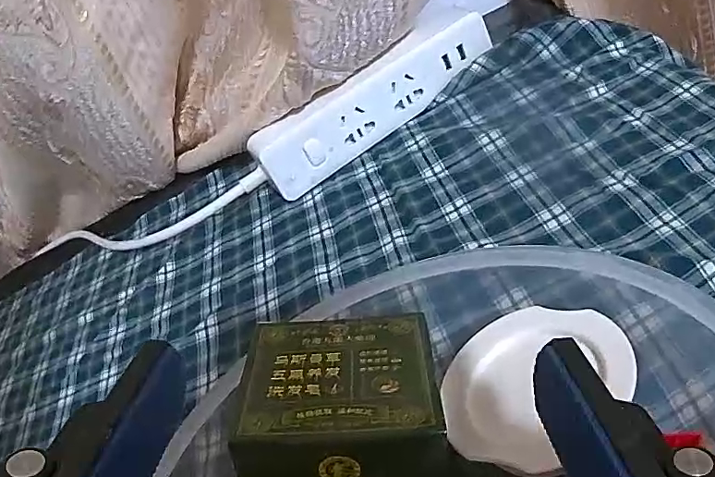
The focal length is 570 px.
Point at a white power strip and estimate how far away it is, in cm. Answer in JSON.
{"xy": [351, 117], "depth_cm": 37.2}
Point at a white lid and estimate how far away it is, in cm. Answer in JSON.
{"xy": [490, 409], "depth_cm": 17.1}
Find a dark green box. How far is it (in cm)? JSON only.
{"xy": [336, 401], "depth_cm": 17.0}
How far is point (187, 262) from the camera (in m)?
0.373
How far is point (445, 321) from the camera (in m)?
0.220
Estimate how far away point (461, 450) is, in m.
0.161
